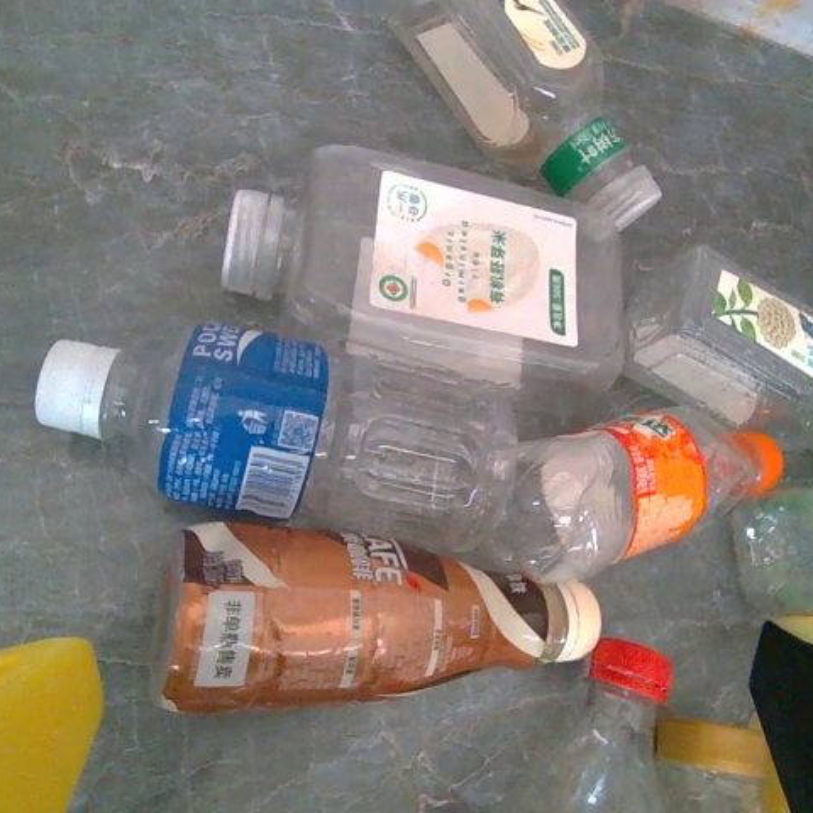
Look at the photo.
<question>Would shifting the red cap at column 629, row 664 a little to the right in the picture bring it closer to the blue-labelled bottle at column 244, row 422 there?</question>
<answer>No</answer>
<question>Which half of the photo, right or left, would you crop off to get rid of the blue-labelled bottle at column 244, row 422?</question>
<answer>Left</answer>
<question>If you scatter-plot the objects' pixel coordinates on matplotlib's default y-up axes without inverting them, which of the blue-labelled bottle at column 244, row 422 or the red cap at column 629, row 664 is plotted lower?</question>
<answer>The blue-labelled bottle</answer>
